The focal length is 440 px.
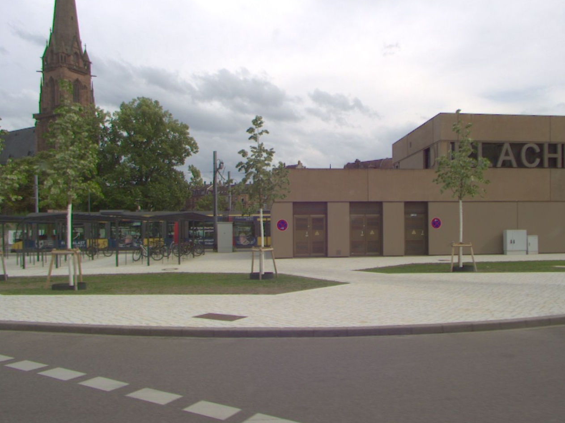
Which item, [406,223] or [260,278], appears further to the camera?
[406,223]

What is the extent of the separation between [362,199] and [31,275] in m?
15.6

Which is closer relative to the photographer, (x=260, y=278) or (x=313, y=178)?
(x=260, y=278)

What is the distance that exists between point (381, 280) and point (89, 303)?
8.19 m

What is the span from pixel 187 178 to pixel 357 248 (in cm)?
5139

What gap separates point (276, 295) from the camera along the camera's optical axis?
11035 millimetres

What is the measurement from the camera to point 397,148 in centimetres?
3155

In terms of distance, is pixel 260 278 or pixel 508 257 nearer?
pixel 260 278

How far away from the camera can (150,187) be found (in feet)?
209

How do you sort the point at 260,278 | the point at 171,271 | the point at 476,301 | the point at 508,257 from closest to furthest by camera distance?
the point at 476,301 → the point at 260,278 → the point at 171,271 → the point at 508,257

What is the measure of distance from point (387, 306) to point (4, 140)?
16.5m

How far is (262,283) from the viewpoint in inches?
565

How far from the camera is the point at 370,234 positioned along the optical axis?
2349 cm

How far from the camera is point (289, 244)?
904 inches

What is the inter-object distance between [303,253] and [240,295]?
12.6 metres

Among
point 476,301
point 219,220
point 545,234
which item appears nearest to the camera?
point 476,301

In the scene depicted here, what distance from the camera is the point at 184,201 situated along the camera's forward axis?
68.6m

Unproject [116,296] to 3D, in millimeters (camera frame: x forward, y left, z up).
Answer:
(10965, 4011, -1999)

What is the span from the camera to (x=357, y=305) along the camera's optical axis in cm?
889

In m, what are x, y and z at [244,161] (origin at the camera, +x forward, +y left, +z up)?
(16.69, 1.42, 1.77)

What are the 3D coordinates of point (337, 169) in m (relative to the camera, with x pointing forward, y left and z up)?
(23.17, -2.94, 2.16)

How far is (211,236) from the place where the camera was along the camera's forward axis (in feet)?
118

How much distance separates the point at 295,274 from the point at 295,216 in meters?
6.61
